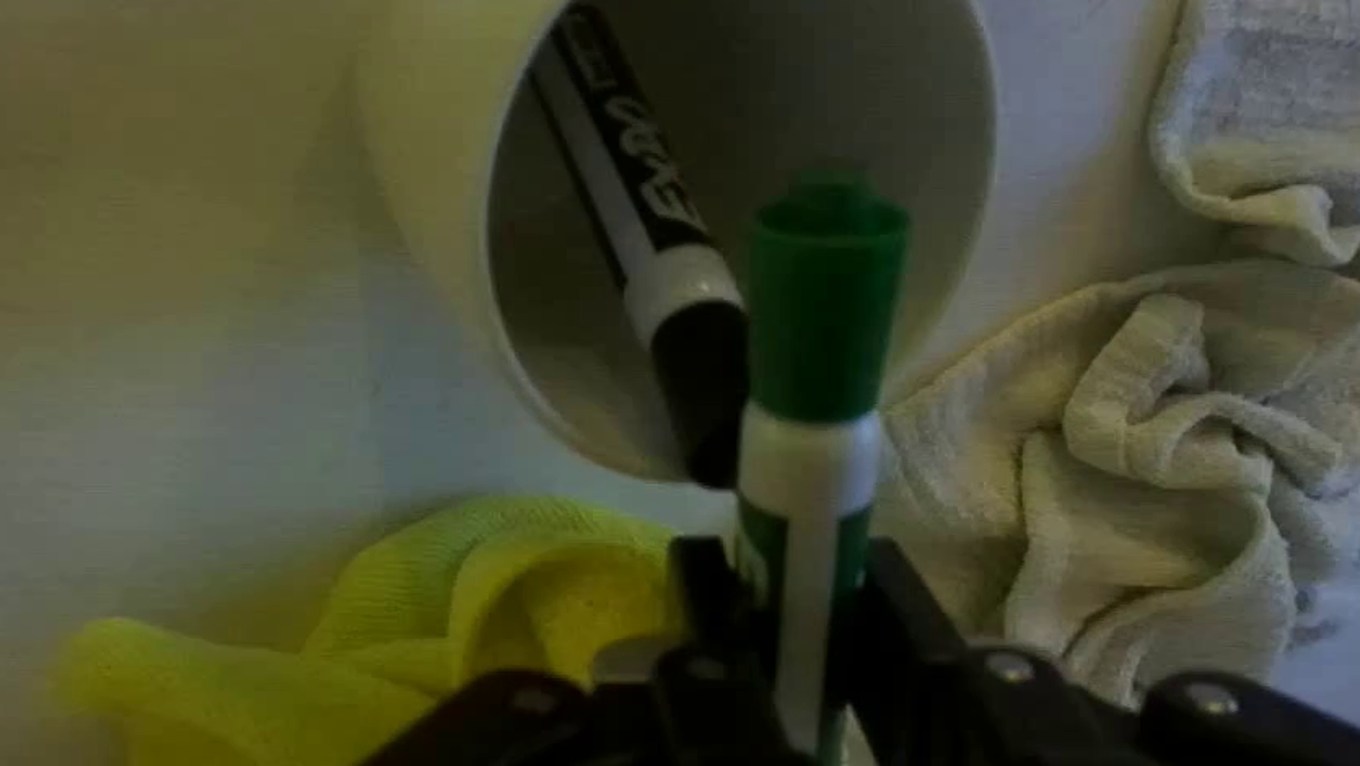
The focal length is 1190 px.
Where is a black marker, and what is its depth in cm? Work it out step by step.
Location: (671, 274)
Edge pixels: (610, 263), (704, 226)
Apparent span = √((704 - 610)² + (263 - 226)²) = 101 px
Physical span ≈ 1.5 cm
Depth = focal length · physical span / apparent span = 1190 · 1.5 / 101 = 17.7 cm
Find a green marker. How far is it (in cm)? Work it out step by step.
Location: (831, 228)
Edge pixels: (740, 454), (878, 470)
Apparent span = √((878 - 740)² + (470 - 454)²) = 139 px
Physical span ≈ 1.6 cm
Depth = focal length · physical span / apparent span = 1190 · 1.6 / 139 = 13.7 cm
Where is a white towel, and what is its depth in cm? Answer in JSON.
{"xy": [1149, 445], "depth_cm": 33.2}
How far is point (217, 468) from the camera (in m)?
0.26
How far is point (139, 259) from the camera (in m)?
0.23
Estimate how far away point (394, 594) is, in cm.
26.9
